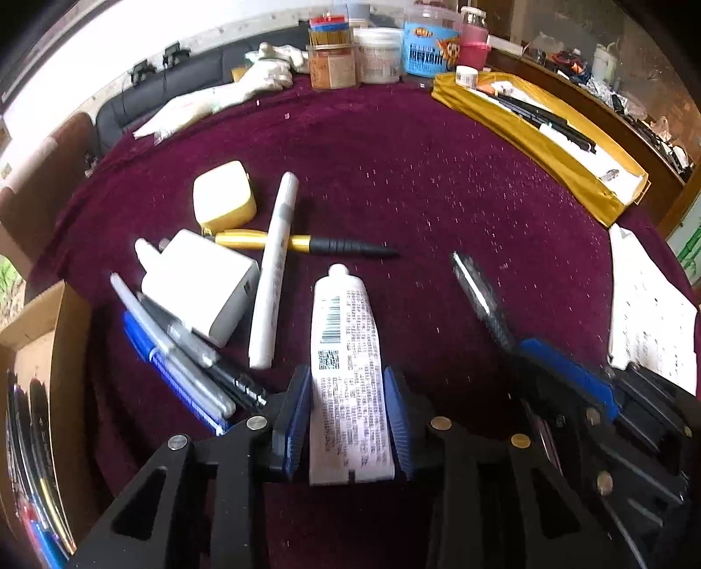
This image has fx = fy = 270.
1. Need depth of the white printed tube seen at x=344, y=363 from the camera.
About 4.4 inches.
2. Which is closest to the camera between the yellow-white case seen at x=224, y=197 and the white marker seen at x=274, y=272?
The white marker is nearer the lens.
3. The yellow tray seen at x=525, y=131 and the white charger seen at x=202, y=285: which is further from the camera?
The yellow tray, by depth.
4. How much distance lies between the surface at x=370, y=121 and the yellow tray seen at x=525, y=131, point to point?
7.3 inches
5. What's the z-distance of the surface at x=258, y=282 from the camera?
The camera is 5.5 inches from the surface at x=258, y=282.
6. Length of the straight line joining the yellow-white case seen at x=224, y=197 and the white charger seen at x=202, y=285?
I get 3.4 inches.
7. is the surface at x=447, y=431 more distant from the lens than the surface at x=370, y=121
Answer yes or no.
no
